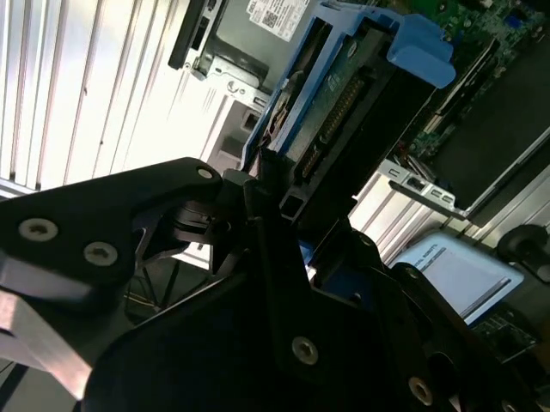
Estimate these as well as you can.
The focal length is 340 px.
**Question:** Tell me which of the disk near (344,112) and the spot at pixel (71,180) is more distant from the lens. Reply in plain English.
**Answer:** The spot at pixel (71,180) sits farther back.

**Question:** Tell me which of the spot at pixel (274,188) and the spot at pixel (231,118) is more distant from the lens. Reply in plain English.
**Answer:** The spot at pixel (231,118) sits farther back.

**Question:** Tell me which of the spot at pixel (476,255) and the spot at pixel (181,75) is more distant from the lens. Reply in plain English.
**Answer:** The spot at pixel (476,255) sits farther back.

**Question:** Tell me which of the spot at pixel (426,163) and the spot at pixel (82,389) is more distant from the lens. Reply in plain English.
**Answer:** The spot at pixel (426,163) sits farther back.

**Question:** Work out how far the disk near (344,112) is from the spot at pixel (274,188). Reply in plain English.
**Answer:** About 3.7 cm apart.

